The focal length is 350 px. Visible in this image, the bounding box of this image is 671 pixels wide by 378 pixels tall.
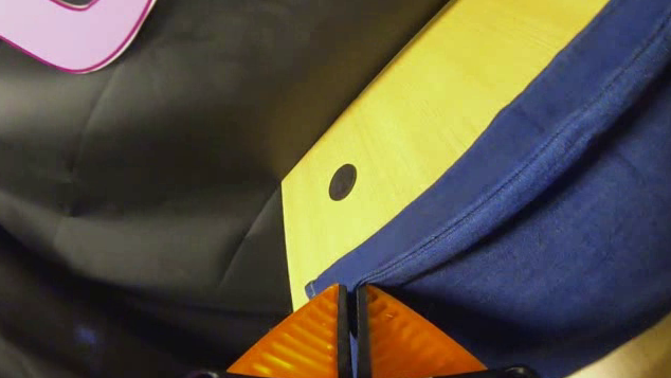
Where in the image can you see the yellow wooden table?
(488, 47)

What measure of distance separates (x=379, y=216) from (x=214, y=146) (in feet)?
0.921

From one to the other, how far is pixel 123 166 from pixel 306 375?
512mm

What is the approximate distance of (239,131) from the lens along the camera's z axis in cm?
47.8

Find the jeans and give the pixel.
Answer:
[636,163]

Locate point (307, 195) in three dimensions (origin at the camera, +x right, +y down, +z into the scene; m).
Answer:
(-0.042, 0.011, 0.503)

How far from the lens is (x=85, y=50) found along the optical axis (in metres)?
0.315

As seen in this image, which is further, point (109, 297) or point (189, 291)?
point (189, 291)

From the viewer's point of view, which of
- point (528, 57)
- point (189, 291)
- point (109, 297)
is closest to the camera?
point (528, 57)

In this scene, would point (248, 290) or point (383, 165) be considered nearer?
point (383, 165)

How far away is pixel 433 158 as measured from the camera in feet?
1.093

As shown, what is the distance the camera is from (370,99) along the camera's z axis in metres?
0.471

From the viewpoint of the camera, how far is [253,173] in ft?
1.778

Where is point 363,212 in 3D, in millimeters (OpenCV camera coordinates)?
(32, 31, 390)

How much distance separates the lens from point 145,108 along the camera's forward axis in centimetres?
40.6

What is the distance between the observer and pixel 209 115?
44.3cm

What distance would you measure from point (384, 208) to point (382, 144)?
0.317 ft

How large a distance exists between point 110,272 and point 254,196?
0.387 m

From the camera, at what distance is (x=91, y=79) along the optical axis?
0.351m
